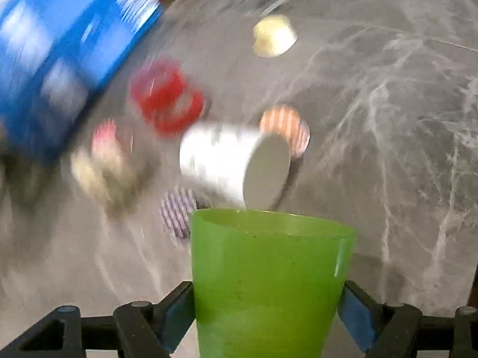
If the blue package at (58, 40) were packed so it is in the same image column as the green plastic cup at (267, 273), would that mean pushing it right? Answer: yes
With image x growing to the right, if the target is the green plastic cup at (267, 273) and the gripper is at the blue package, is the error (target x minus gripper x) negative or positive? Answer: positive
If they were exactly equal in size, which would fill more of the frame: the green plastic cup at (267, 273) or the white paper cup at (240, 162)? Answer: the green plastic cup
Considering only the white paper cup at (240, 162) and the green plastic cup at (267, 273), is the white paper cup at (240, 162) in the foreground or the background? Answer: the background
